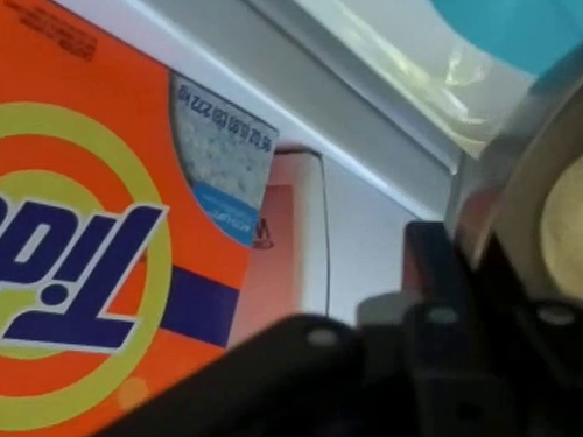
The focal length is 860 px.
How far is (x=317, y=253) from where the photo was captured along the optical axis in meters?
0.478

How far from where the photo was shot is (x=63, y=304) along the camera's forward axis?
0.363 meters

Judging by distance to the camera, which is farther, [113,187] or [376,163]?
[376,163]

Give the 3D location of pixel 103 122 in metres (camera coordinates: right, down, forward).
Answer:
(-0.083, -0.042, 0.376)

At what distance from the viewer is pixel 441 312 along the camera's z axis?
0.421 ft

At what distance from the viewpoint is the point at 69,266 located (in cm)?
36.6

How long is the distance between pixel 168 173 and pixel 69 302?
0.076m

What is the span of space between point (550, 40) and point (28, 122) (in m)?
0.215

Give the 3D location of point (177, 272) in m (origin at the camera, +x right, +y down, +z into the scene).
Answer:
(-0.053, 0.025, 0.403)

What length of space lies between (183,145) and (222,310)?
8.3 cm

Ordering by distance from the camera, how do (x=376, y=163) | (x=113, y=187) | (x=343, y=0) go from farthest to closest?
(x=376, y=163) → (x=113, y=187) → (x=343, y=0)

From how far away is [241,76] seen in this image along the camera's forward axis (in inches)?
15.84

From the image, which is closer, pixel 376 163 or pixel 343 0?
pixel 343 0

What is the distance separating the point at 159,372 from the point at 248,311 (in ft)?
0.324

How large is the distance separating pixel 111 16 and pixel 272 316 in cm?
19.8

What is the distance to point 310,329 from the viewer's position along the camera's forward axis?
121 mm

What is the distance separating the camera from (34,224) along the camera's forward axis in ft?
1.164

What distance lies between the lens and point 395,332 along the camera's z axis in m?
0.132

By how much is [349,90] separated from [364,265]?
105 mm

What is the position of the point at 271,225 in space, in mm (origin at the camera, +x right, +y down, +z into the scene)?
(-11, 4, 473)

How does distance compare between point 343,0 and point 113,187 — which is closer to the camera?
point 343,0

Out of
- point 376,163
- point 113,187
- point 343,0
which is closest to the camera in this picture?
point 343,0

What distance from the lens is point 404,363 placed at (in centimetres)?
12.0
